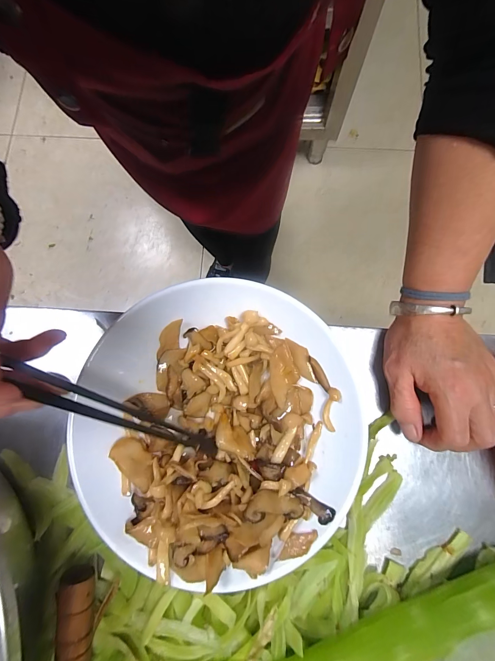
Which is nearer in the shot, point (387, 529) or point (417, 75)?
point (387, 529)

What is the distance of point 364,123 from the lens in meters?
1.133

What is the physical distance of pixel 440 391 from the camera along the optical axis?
236 mm

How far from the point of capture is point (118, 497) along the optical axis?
0.233 m

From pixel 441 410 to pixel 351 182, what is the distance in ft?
3.552

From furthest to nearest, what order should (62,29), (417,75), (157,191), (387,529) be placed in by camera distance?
(417,75)
(157,191)
(387,529)
(62,29)

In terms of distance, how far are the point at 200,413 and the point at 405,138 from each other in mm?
1263

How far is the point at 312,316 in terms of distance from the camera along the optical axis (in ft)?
0.785

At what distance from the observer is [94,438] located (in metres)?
0.239

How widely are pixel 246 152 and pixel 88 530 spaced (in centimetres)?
48.7

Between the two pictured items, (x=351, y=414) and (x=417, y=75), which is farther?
(x=417, y=75)

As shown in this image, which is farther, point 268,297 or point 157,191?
point 157,191

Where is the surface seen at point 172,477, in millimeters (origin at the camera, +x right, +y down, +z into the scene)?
(-55, 107, 236)

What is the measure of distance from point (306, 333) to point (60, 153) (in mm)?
1330

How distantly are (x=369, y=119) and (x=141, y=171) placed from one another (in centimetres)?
97.3

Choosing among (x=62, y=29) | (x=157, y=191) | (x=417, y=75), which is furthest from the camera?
(x=417, y=75)

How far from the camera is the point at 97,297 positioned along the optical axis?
1066 millimetres

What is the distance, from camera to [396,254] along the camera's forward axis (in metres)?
1.109

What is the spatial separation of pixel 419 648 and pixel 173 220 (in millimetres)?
1165

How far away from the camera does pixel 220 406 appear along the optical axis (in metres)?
0.258

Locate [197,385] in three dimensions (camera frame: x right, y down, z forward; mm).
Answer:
(-41, 44, 259)

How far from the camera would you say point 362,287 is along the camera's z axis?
1125 mm

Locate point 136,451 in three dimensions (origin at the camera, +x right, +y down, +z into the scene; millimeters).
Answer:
(-84, 91, 244)
